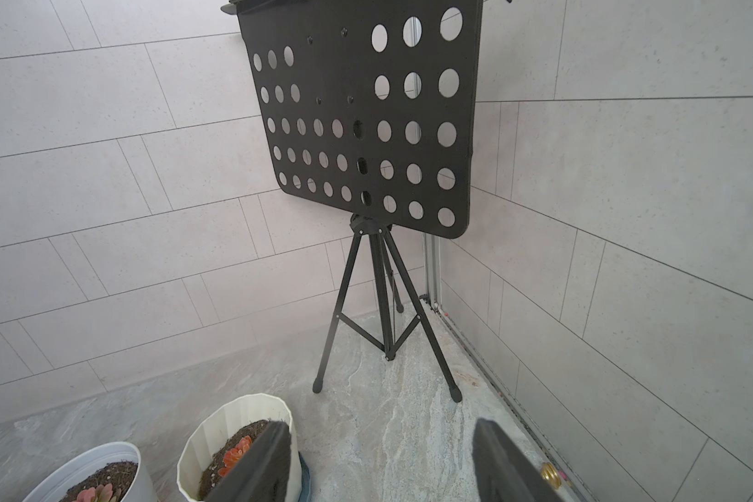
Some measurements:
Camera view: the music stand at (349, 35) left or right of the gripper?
left
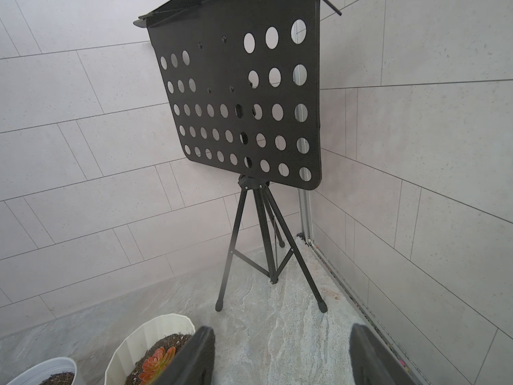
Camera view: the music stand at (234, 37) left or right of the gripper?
left
